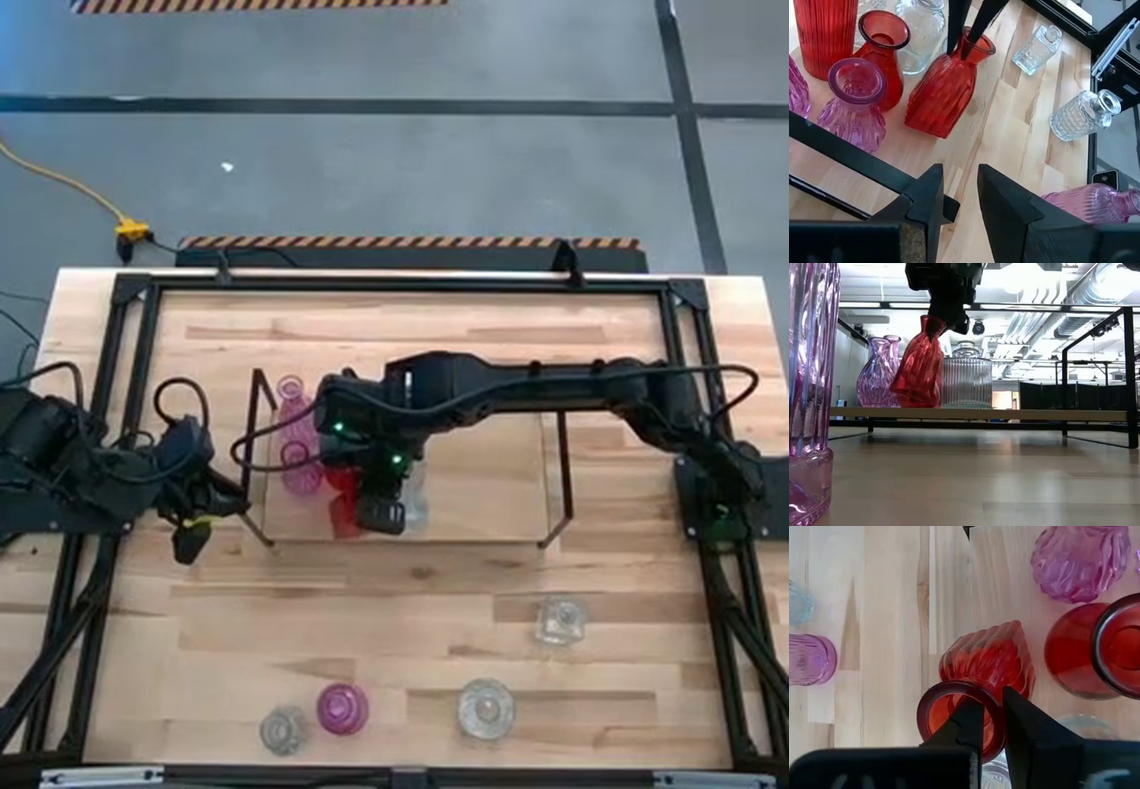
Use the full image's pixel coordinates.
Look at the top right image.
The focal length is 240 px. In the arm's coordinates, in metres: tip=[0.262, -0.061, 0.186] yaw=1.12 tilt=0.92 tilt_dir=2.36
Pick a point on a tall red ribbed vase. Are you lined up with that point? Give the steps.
Tall red ribbed vase: at (826, 33)
Where the gripper would land if it went straight down: (885, 227)
Error right in the picture ≈ -0.091 m
Error up in the picture ≈ 0.145 m
Picture right, in the arm's axes = (cos(yaw), sin(yaw)) = (cos(1.12), sin(1.12)) = (0.436, 0.900)
Picture up, in the arm's axes = (-sin(yaw), cos(yaw)) = (-0.900, 0.436)
Move = error right * picture right + error up * picture up = -0.091 * (0.436, 0.900) + 0.145 * (-0.900, 0.436) = (-0.170, -0.019) m
New position = tip + move = (0.262, -0.061) + (-0.170, -0.019) = (0.092, -0.080) m
Distance to move = sqrt((-0.170)^2 + (-0.019)^2) = 0.171 m
Lined up (within 0.02 m)? 0.171 >= 0.02, so no
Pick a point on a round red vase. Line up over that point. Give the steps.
Round red vase: at (882, 54)
Where the gripper would land if it went straight down: (885, 227)
Error right in the picture ≈ -0.042 m
Error up in the picture ≈ 0.119 m
Picture right, in the arm's axes = (cos(yaw), sin(yaw)) = (cos(1.12), sin(1.12)) = (0.436, 0.900)
Picture up, in the arm's axes = (-sin(yaw), cos(yaw)) = (-0.900, 0.436)
Move = error right * picture right + error up * picture up = -0.042 * (0.436, 0.900) + 0.119 * (-0.900, 0.436) = (-0.125, 0.014) m
New position = tip + move = (0.262, -0.061) + (-0.125, 0.014) = (0.137, -0.047) m
Distance to move = sqrt((-0.125)^2 + 0.014^2) = 0.126 m
Lined up before moving (within 0.02 m)? 0.126 >= 0.02, so no
